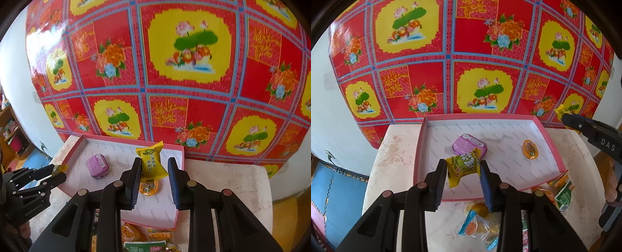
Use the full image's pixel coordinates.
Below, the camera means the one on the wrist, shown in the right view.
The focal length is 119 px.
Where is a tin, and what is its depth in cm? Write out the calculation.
Position in the image: (470, 144)
Edge pixels: (454, 142), (487, 149)
Span in pixels = √((487 - 454)² + (149 - 142)²) = 34 px
Real span ≈ 6.1 cm
Distance from the camera = focal length · real span / span in pixels = 119 · 6.1 / 34 = 21.3 cm
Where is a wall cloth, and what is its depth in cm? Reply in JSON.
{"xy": [466, 58], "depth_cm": 17.3}
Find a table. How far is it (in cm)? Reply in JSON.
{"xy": [392, 167], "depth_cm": 18.8}
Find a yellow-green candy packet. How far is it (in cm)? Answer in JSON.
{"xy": [463, 167], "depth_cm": 11.0}
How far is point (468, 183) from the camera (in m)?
0.181
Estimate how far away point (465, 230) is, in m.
0.121
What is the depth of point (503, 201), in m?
0.066
